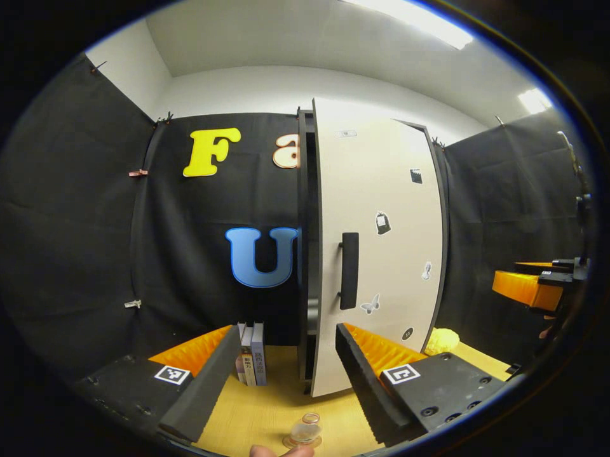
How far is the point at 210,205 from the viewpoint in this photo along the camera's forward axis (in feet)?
2.719

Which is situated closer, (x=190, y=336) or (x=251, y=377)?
(x=251, y=377)

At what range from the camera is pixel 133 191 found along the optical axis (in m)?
0.692

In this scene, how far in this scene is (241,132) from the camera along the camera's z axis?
35.36 inches

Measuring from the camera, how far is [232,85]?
3.078ft

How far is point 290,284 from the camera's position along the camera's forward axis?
2.813ft

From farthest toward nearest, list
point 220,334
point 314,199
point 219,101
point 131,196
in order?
point 219,101 > point 131,196 > point 314,199 > point 220,334

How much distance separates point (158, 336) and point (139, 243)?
548 mm

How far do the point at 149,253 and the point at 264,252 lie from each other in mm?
554

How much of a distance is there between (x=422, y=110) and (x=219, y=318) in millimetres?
1923

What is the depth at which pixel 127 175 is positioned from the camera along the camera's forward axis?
0.636 meters

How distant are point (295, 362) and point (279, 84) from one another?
5.617 feet

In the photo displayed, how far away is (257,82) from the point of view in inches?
38.08

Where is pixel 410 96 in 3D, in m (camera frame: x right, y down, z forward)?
(0.813, -1.109, 1.046)

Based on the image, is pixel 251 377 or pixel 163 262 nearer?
pixel 251 377

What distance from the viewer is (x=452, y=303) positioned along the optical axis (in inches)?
33.10

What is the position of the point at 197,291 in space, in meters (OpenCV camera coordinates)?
(-0.478, 0.327, 0.785)
